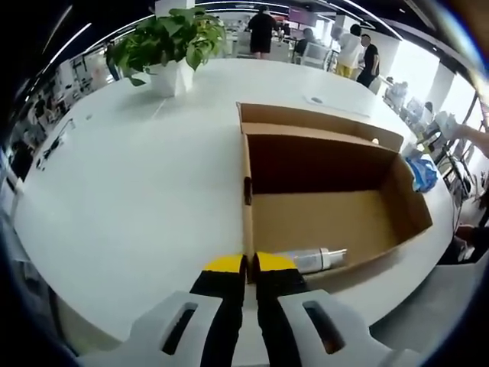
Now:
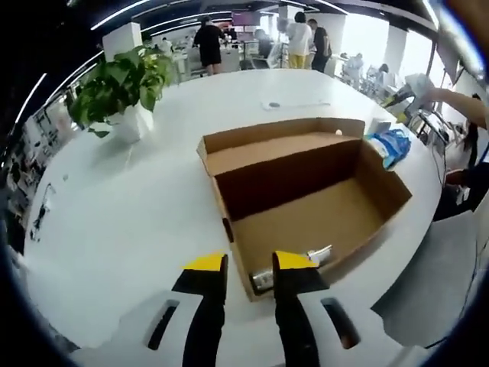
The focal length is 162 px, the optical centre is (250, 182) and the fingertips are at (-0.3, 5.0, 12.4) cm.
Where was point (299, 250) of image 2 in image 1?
[314, 244]
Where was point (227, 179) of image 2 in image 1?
[259, 144]
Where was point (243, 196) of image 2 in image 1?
[270, 169]
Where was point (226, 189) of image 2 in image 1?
[255, 154]
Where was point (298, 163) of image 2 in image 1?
[332, 153]
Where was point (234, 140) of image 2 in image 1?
[271, 116]
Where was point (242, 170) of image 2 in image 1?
[277, 138]
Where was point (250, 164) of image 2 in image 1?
[286, 135]
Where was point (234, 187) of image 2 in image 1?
[263, 155]
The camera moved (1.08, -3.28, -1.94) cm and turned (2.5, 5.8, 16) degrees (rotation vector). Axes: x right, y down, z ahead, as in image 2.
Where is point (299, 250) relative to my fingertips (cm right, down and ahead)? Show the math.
Match in image 1: (314, 244)
Lens distortion: too large to triangulate
Depth: about 22.2 cm
Right of the camera: about 7.5 cm
Down from the camera: about 10.4 cm
From the fingertips = (right, down, depth) - fingertips = (7.5, 10.4, 22.2) - (-0.3, 5.0, 12.4) = (7.8, 5.4, 9.8) cm
Would the fingertips close on that exact spot? no
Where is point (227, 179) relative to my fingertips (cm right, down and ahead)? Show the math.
Match in image 1: (259, 144)
Lens distortion: small
With the camera's turn undone = (259, 144) rotated by (-2.5, -5.8, -16) degrees = (233, 152)
Parallax in y = 152 - 179 = -27 px
Pixels from centre = 152 - 182 = -30 px
Depth = (focal length * move down - pixels from centre * move ahead) / parallax = (162 * (-3.28) - (-30) * (-1.94)) / (-27) = (-531.36 - 58.2) / (-27) = -589.56 / (-27) = 21.8 cm
Right of the camera = (x - centre x) * depth / focal length = (227 - 250) * 21.8 / 162 = -3.1 cm
Down from the camera = (y - centre y) * depth / focal length = (179 - 182) * 21.8 / 162 = -0.4 cm
From the fingertips = (right, down, depth) - fingertips = (-3.1, -0.4, 21.8) - (-0.3, 5.0, 12.4) = (-2.8, -5.4, 9.4) cm
Would the fingertips close on that exact spot? no
